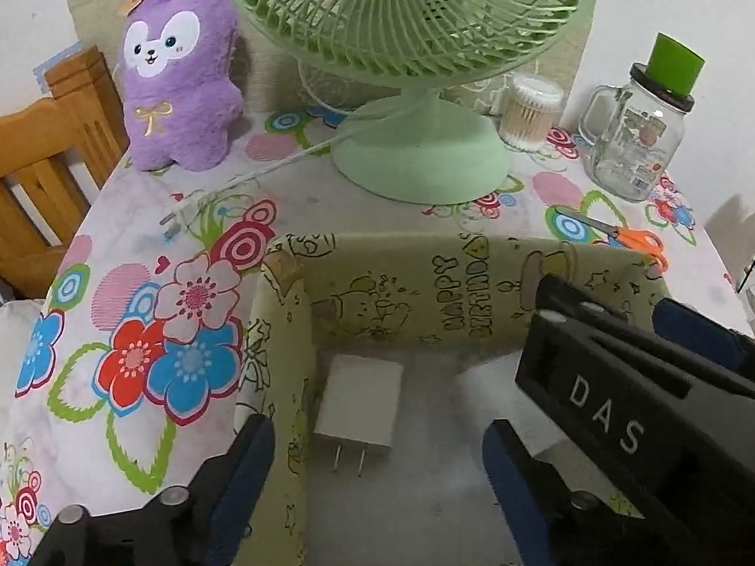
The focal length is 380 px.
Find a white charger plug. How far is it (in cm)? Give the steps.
Location: (358, 406)
Opposite edges: (319, 406), (395, 421)
Apparent span = √((395 - 319)² + (421 - 406)²) = 77 px
True span ≈ 3.9 cm
Distance from the camera = focal length × true span / apparent span = 380 × 3.9 / 77 = 19.2 cm
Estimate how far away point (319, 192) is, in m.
0.313
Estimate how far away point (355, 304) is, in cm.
18.6
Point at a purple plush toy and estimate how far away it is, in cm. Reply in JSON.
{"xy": [172, 68], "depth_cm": 24.6}
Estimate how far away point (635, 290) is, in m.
0.170
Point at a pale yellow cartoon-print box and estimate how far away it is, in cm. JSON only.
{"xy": [433, 286], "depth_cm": 17.5}
